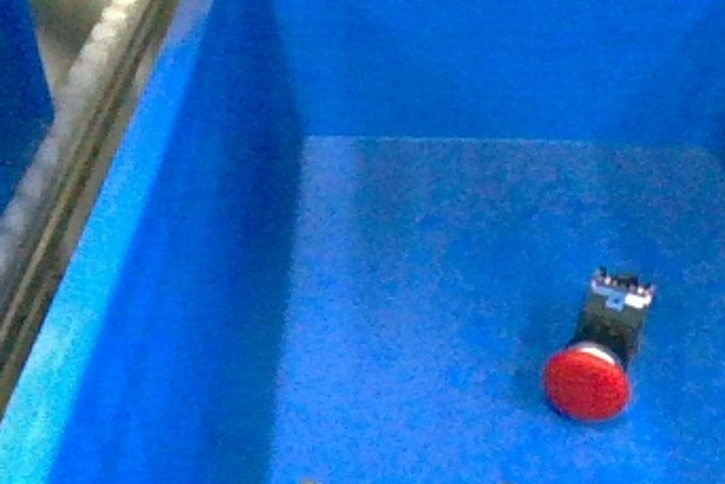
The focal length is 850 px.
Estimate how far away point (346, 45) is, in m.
0.558
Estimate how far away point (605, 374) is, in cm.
37.9
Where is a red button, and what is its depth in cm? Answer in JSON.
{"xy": [584, 385], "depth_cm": 38.7}
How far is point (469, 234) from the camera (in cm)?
51.7
